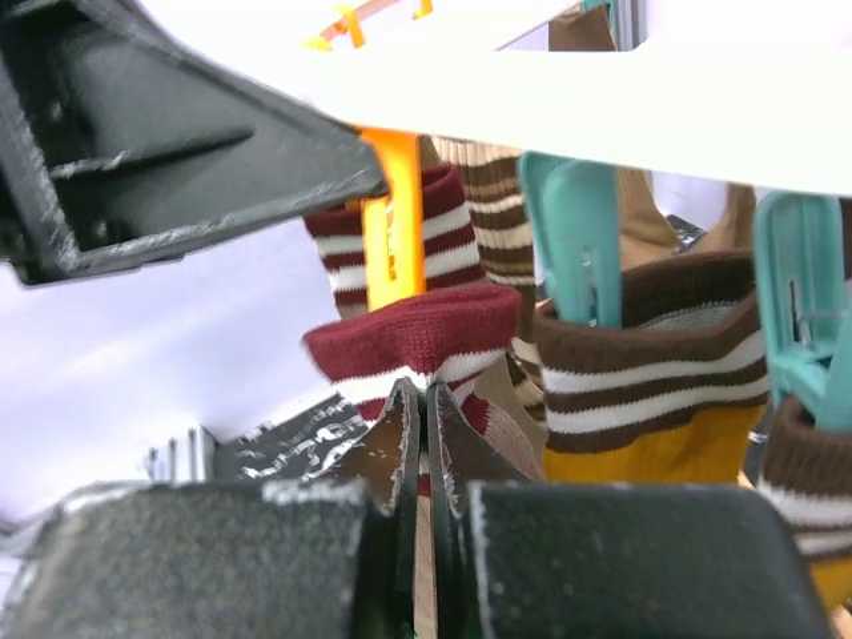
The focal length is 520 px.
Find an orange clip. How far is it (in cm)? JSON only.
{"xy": [392, 218], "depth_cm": 14.1}
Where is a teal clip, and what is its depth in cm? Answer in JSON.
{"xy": [569, 193], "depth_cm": 11.8}
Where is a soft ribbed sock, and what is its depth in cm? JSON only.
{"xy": [655, 400], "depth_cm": 14.6}
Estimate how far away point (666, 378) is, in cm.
14.1
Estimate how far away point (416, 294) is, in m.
0.14
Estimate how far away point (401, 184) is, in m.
0.14
